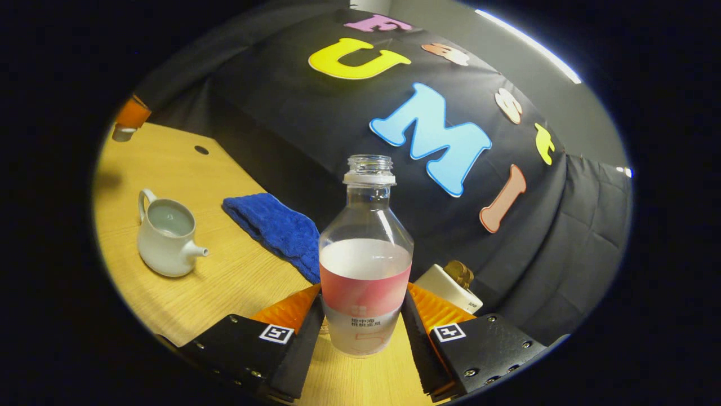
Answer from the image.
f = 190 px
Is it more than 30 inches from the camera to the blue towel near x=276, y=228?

no

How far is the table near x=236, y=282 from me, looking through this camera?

Around 6.9 inches.

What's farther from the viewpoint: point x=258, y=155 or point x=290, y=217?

point x=258, y=155

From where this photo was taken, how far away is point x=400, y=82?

It's about 17.5 inches away.

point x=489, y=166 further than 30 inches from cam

no

